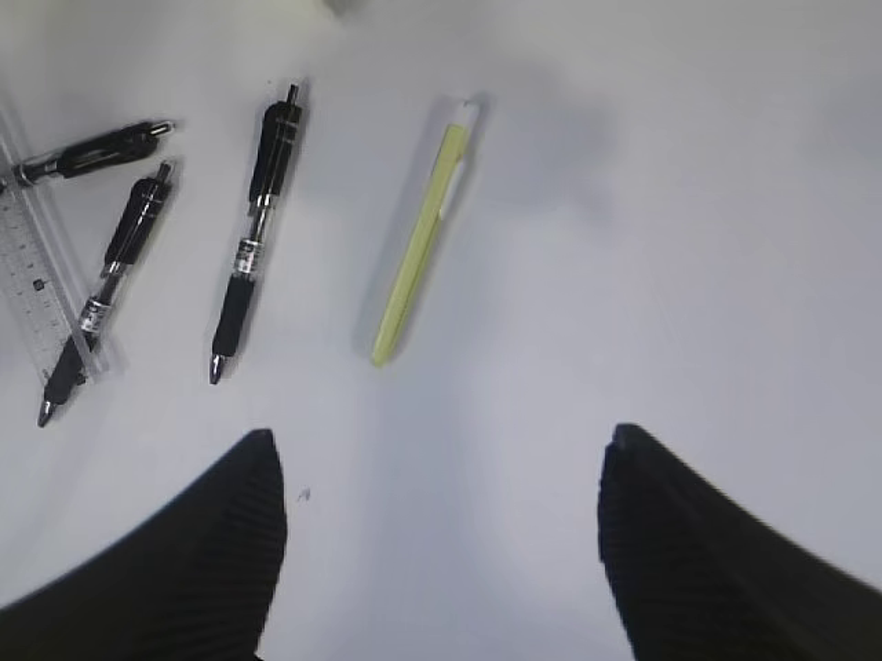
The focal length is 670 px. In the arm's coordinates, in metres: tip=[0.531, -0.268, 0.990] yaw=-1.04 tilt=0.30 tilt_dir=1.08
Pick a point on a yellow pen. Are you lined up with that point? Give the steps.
Yellow pen: pixel (448, 168)
Going straight down, the gripper lands at: (495, 285)
Offset right in the picture ≈ -0.021 m
Offset up in the picture ≈ 0.053 m
Picture right, in the arm's axes = (cos(yaw), sin(yaw)) = (cos(-1.04), sin(-1.04)) = (0.506, -0.862)
Picture up, in the arm's axes = (-sin(yaw), cos(yaw)) = (0.862, 0.506)
Move = offset right * picture right + offset up * picture up = -0.021 * (0.506, -0.862) + 0.053 * (0.862, 0.506) = (0.035, 0.045) m
Goal = tip + move = (0.531, -0.268) + (0.035, 0.045) = (0.566, -0.223) m
Distance to move = sqrt(0.035^2 + 0.045^2) = 0.057 m
Lined up (within 0.02 m)? 0.057 >= 0.02, so no
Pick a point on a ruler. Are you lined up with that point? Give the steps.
Ruler: pixel (32, 282)
Going straight down, the gripper lands at: (495, 285)
Offset right in the picture ≈ -0.232 m
Offset up in the picture ≈ -0.004 m
Picture right, in the arm's axes = (cos(yaw), sin(yaw)) = (cos(-1.04), sin(-1.04)) = (0.506, -0.862)
Picture up, in the arm's axes = (-sin(yaw), cos(yaw)) = (0.862, 0.506)
Move = offset right * picture right + offset up * picture up = -0.232 * (0.506, -0.862) + (-0.004) * (0.862, 0.506) = (-0.121, 0.198) m
Goal = tip + move = (0.531, -0.268) + (-0.121, 0.198) = (0.410, -0.070) m
Distance to move = sqrt((-0.121)^2 + 0.198^2) = 0.232 m
Lined up (within 0.02 m)? 0.232 >= 0.02, so no
